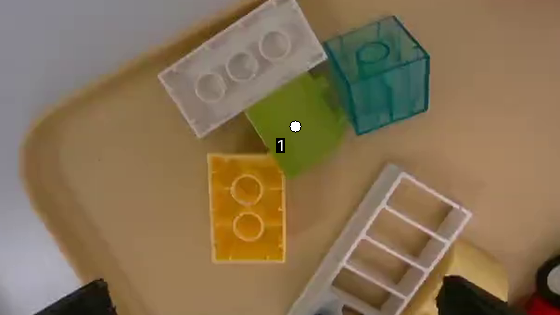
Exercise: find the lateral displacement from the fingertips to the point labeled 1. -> right by 8 millimeters
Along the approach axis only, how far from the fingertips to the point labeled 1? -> 65 millimeters
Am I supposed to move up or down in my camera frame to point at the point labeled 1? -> up
